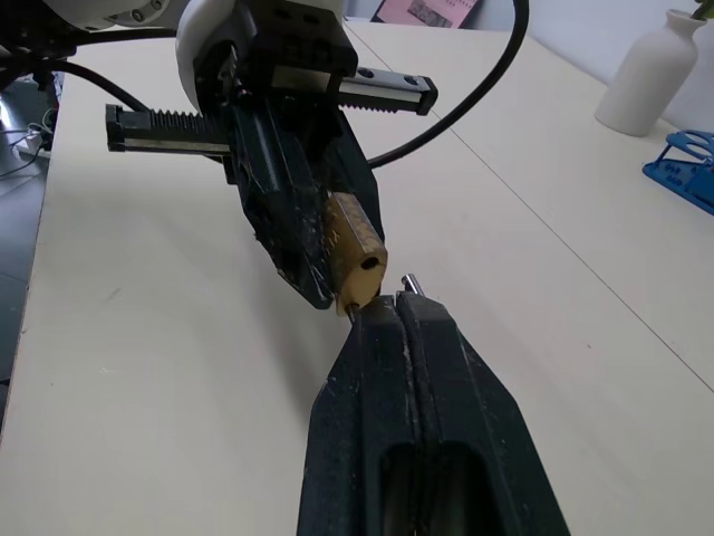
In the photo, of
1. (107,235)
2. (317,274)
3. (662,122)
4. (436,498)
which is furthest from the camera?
(662,122)

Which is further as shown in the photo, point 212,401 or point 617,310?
point 617,310

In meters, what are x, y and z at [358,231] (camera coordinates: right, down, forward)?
(0.002, -0.008, 0.101)

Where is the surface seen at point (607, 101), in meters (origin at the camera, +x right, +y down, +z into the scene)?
(0.333, -0.217, 0.569)

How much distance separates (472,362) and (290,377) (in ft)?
0.562

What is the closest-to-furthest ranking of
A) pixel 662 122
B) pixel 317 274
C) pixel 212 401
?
pixel 317 274 → pixel 212 401 → pixel 662 122

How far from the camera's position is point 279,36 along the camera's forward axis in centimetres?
12.6

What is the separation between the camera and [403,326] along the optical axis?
0.252 feet

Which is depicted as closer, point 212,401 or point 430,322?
point 430,322

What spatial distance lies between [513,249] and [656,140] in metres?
0.386

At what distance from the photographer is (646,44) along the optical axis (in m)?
0.533

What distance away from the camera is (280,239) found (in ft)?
0.371

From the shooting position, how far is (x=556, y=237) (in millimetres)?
365

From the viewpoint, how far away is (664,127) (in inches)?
24.15

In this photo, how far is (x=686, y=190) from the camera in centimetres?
47.6

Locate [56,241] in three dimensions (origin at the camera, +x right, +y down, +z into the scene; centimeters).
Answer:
(-17.9, -1.5, 26.3)

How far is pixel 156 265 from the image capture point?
264 millimetres

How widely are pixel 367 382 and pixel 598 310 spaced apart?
30.3 centimetres

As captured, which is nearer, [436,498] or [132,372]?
[436,498]

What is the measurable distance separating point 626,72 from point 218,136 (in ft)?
2.002

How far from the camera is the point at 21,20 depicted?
189 millimetres

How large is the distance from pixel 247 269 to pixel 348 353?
212mm

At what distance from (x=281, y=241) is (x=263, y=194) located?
1.3cm
